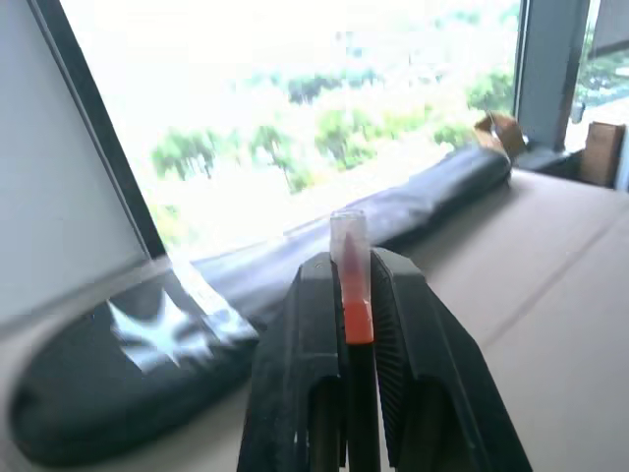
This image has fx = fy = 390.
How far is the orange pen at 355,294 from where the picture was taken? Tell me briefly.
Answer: Close to 9.0 cm.
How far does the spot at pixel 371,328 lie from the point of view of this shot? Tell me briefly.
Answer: Its depth is about 8.6 cm.
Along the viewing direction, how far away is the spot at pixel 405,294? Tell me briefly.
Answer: 7.4 cm from the camera.
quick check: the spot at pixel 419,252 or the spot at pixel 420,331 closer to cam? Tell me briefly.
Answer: The spot at pixel 420,331, I think.
